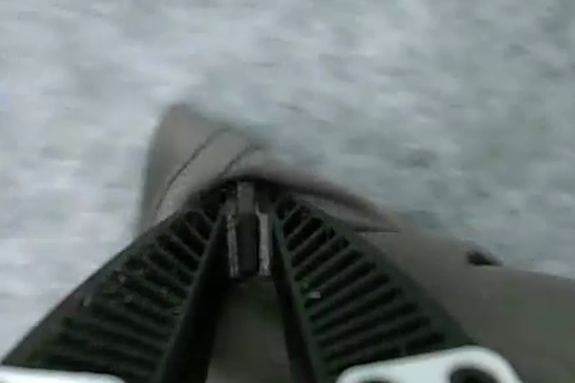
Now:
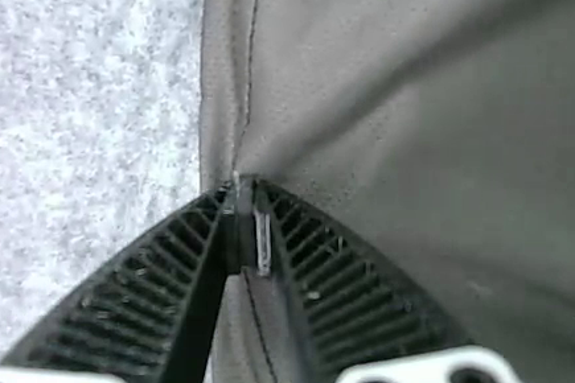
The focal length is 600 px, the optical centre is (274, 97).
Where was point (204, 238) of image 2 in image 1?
on the gripper
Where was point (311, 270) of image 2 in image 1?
on the gripper
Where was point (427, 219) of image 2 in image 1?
out of view
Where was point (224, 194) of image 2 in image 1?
on the gripper
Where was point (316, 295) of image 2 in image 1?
moved
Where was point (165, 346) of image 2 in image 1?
on the gripper
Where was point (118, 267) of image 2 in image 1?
on the gripper
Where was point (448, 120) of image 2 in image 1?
out of view
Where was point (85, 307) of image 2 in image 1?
on the gripper
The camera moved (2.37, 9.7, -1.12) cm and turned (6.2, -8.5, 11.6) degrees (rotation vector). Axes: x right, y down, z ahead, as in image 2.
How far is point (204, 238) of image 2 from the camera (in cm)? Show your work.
In image 1: it moves with the camera, so can't triangulate
Depth ≈ 11.2 cm
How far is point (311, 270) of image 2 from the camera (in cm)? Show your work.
In image 1: it moves with the camera, so can't triangulate
Depth ≈ 9.9 cm
